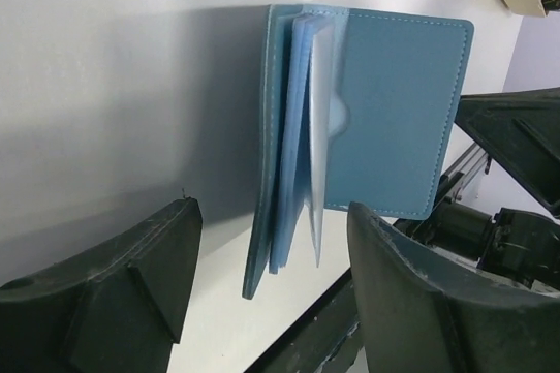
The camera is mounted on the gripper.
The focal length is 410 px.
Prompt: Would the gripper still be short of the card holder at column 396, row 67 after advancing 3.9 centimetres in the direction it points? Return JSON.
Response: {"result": true}

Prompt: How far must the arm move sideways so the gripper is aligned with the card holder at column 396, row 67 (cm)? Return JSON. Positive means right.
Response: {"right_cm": 5.3}

